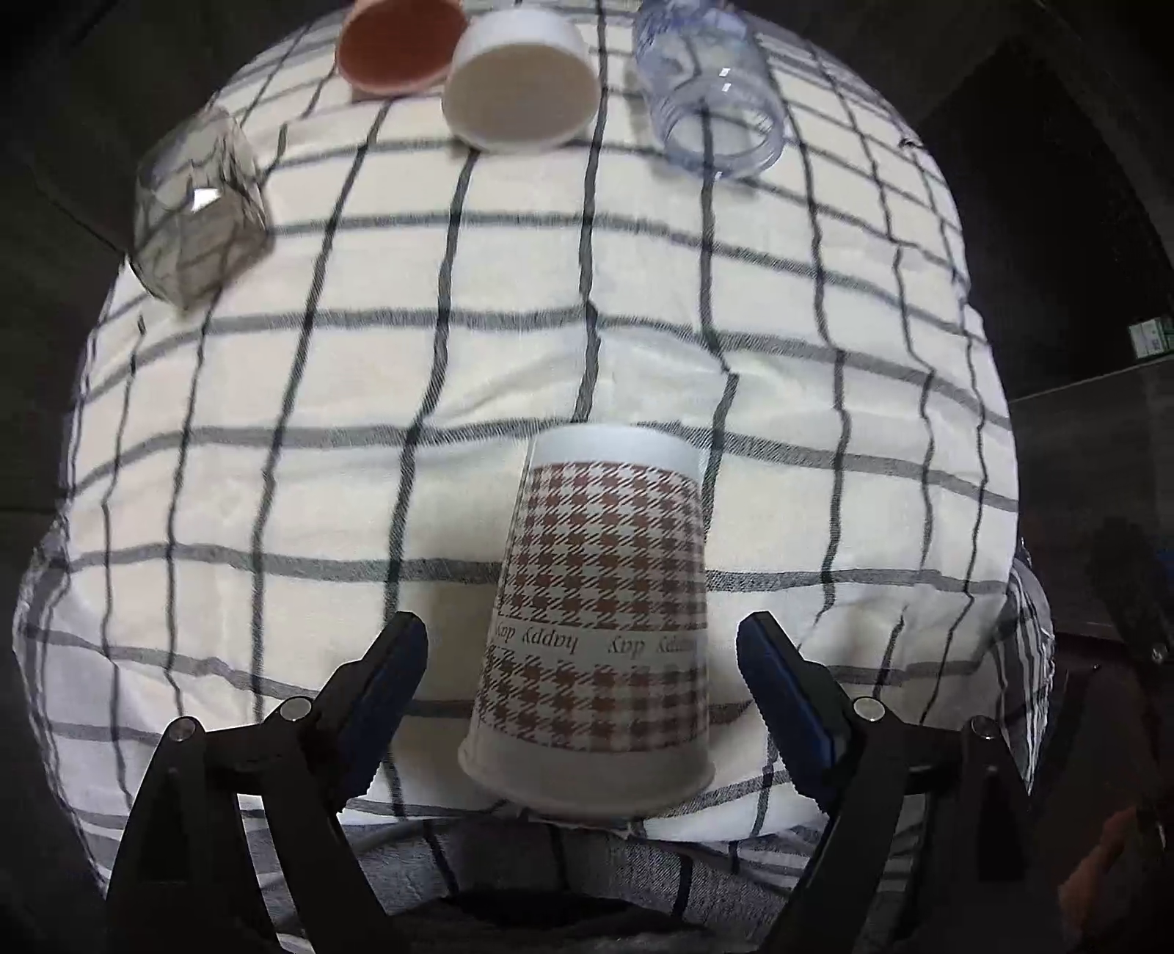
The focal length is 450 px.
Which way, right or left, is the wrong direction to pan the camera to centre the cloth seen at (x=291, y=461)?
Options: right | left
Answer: right
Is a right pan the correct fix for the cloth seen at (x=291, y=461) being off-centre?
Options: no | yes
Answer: no
